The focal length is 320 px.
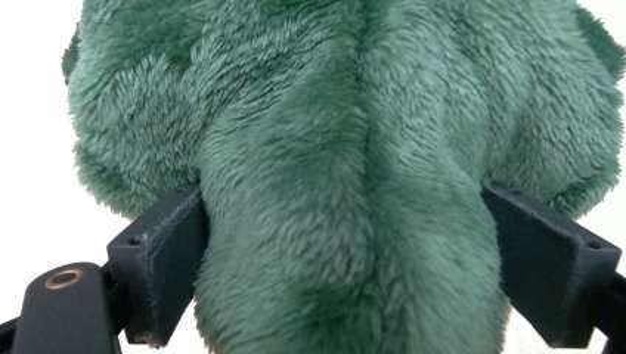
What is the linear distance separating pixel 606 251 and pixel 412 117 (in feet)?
0.153

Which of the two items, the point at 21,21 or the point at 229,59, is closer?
the point at 229,59

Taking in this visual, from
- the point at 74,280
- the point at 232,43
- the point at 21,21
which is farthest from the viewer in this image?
the point at 21,21

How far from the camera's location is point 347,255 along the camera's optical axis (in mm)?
63

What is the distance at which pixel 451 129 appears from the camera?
8.1 cm

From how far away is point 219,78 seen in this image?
0.273ft

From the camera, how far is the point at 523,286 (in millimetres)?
77

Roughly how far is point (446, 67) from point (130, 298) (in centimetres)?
9.0

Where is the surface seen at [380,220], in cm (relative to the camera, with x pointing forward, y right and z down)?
(6.6, 1.4, 0.9)

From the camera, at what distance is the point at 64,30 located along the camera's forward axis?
0.161 m

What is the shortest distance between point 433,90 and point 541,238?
4.2cm

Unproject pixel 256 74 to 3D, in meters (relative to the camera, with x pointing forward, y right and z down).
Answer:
(0.082, -0.015, -0.026)

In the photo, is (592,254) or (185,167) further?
(185,167)

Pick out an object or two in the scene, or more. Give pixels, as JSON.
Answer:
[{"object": "furry green plush toy", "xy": [340, 111]}]

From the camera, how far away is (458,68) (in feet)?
0.266

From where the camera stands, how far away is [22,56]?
0.156 metres

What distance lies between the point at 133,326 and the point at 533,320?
0.091 meters

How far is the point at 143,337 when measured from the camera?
0.227 ft
